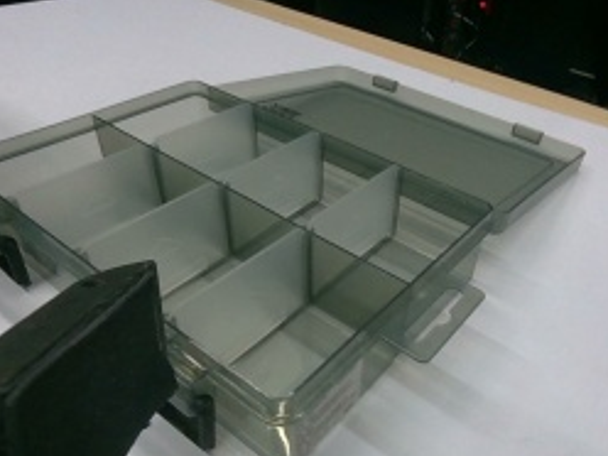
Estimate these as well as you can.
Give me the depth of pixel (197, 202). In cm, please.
I'd say 22.5 cm.
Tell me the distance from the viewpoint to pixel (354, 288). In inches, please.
That's 7.9 in.
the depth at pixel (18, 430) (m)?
0.058 m.
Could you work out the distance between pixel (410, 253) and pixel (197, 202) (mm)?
Estimated: 101 mm.
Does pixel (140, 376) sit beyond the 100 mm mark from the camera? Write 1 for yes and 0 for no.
0
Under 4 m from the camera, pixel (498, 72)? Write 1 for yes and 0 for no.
1
